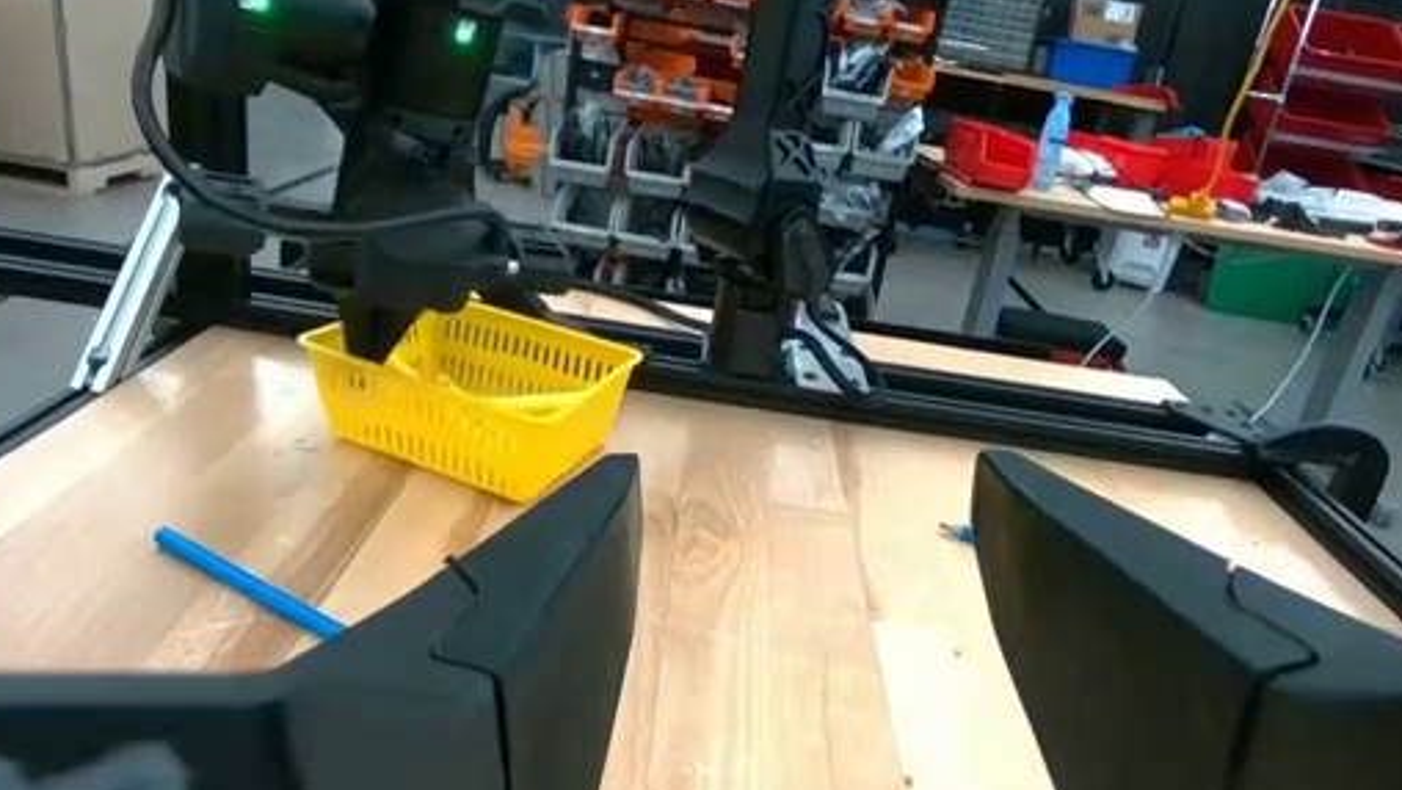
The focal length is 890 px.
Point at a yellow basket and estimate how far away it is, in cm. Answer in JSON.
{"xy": [484, 357], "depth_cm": 53.5}
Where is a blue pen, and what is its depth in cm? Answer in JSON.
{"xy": [277, 598], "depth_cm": 35.2}
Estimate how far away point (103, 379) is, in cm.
49.0
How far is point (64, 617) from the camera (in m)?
0.332
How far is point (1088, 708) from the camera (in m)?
0.078
